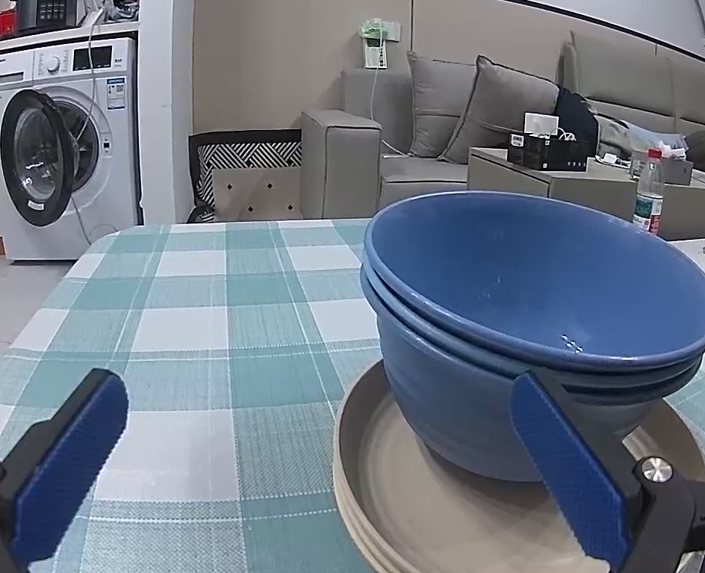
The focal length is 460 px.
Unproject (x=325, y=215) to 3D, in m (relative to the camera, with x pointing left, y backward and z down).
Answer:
(0.085, -1.464, -0.228)

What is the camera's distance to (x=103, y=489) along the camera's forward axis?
0.638 ft

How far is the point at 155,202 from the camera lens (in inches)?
61.32

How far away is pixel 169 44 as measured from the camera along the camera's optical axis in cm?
133.3

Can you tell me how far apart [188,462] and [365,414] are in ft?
0.33

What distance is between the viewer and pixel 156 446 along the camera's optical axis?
0.761 feet

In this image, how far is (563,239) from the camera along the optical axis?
253 mm

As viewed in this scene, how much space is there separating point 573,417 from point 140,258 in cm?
49.3

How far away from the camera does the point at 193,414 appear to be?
26.1cm

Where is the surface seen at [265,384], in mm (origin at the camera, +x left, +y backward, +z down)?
(57, -300, 66)

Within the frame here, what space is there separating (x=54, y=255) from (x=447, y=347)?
1.77m

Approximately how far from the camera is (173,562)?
0.17 m

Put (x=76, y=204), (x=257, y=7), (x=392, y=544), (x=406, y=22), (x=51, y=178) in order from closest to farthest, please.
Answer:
(x=392, y=544)
(x=51, y=178)
(x=76, y=204)
(x=257, y=7)
(x=406, y=22)

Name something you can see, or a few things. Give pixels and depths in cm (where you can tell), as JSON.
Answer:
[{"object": "washing machine", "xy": [69, 153], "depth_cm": 118.8}, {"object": "water bottle", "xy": [650, 194]}, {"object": "teal checked tablecloth", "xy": [204, 310], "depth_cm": 38.7}]

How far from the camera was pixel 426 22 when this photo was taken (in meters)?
1.94

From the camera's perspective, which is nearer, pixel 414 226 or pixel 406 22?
pixel 414 226

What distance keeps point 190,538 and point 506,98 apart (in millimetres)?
1757

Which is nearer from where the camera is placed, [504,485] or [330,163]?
[504,485]
